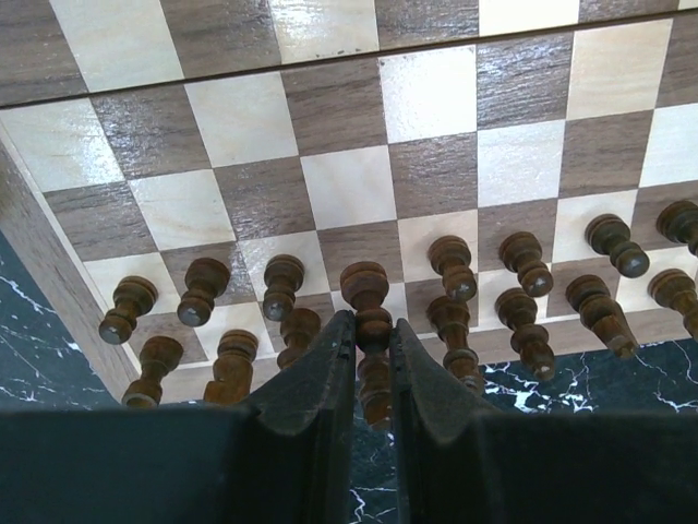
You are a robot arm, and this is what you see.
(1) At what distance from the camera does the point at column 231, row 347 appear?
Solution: 20.1 cm
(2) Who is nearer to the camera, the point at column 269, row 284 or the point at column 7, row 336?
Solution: The point at column 269, row 284
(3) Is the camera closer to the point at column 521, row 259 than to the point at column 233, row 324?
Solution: Yes
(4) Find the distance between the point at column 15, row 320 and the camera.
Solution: 23.6 cm
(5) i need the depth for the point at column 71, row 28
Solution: 14.2 cm
